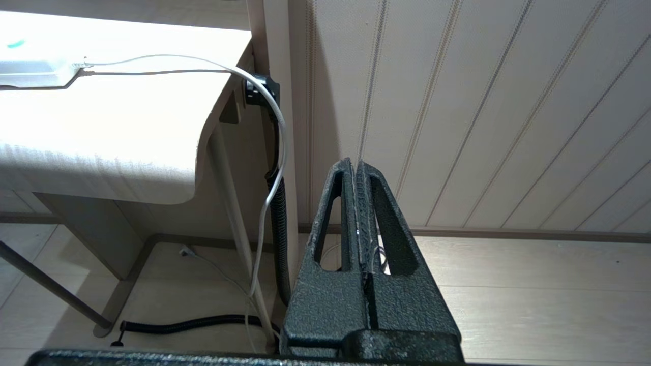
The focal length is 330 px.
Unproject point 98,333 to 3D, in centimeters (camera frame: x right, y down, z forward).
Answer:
(-58.7, 38.4, 83.1)

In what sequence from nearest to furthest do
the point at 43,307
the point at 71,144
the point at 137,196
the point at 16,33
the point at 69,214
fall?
the point at 71,144 < the point at 137,196 < the point at 16,33 < the point at 69,214 < the point at 43,307

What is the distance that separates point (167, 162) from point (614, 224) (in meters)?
1.353

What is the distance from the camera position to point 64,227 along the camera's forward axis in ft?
3.370

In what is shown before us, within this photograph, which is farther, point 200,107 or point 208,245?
point 208,245

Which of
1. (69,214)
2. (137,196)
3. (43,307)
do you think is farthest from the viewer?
(43,307)

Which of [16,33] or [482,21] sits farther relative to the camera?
[482,21]

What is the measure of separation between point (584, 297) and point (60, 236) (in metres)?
1.614

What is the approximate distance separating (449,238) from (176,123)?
99.9 cm

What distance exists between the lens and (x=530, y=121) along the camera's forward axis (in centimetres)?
75.5

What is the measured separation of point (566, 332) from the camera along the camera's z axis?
3.028 feet

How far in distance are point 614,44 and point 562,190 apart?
1.480 feet

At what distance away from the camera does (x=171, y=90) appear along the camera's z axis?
0.948ft

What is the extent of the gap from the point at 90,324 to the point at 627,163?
1.473 m

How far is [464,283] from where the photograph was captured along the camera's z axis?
38.97 inches

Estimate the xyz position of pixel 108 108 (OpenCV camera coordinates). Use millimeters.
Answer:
(-181, -62, 269)

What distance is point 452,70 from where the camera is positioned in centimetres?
65.8

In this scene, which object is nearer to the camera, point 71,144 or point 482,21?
point 71,144

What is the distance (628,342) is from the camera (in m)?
0.918

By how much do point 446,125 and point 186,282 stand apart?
825 millimetres

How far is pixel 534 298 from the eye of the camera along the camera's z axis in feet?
3.207

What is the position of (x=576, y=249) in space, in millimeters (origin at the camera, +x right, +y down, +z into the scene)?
(826, 220, 1090)

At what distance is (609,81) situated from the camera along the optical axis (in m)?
0.680
